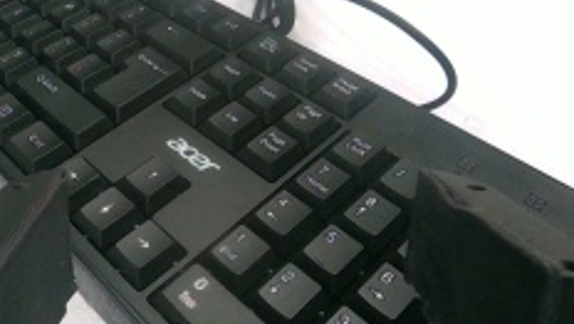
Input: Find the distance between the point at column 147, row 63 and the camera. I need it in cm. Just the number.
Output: 21.5
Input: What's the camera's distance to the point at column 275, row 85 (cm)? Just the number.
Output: 20.9
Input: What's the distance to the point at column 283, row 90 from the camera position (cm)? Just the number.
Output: 20.6
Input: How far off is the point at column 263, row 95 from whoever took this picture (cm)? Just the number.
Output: 20.5
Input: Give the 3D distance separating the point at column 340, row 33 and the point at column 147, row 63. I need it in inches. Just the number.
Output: 4.2
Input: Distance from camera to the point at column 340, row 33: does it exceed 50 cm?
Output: No.
